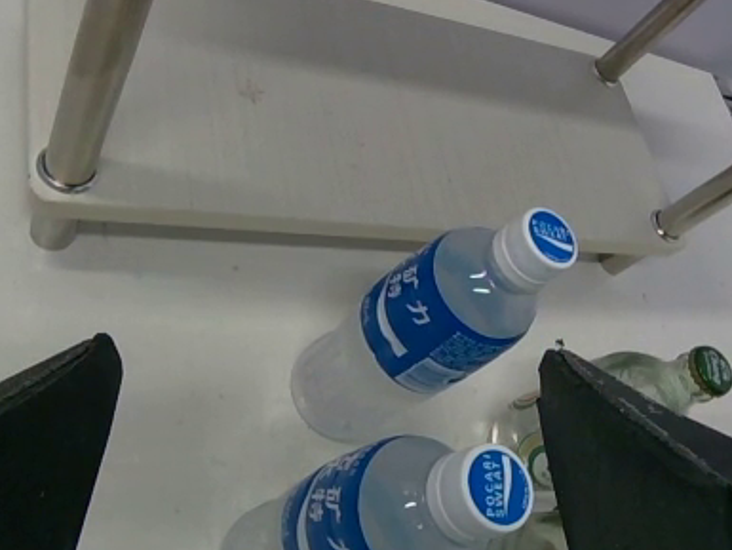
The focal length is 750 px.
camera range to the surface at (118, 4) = 28.1 cm
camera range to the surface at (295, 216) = 43.5 cm
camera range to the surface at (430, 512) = 25.2 cm
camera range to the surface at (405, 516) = 26.0 cm
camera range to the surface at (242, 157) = 43.6 cm
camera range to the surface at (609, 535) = 11.0 cm
